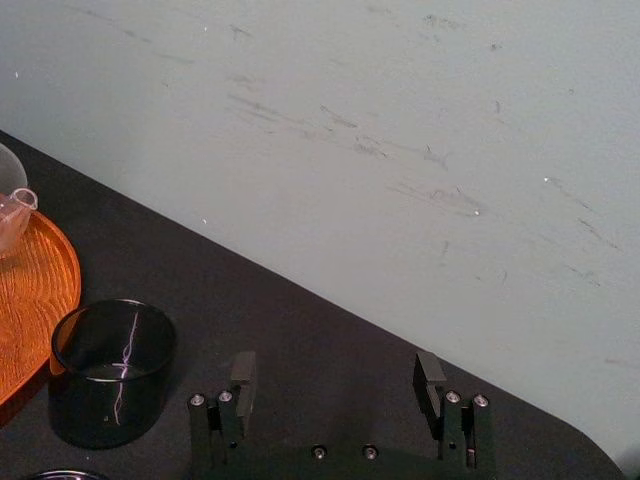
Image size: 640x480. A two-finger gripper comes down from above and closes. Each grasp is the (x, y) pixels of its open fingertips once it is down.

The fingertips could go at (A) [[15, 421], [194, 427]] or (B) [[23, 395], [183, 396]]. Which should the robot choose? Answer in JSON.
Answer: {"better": "B", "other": "slips"}

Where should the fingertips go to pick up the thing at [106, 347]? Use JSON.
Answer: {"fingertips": [[26, 372], [188, 372]]}

